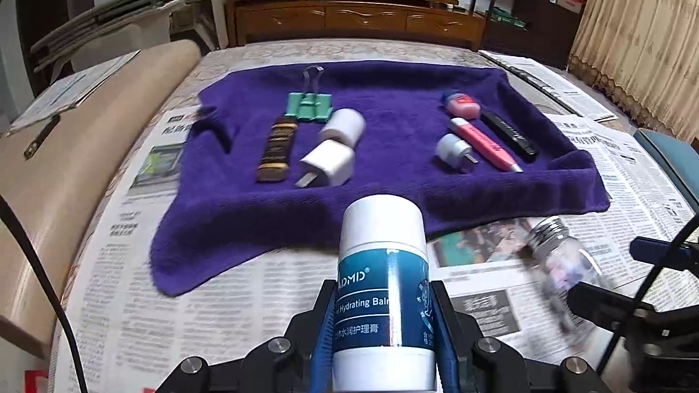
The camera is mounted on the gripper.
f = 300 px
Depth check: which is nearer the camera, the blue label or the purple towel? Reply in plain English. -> The blue label is in front.
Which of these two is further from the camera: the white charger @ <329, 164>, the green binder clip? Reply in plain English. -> The farther one is the green binder clip.
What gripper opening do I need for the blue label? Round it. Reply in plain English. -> Looks like 3 cm.
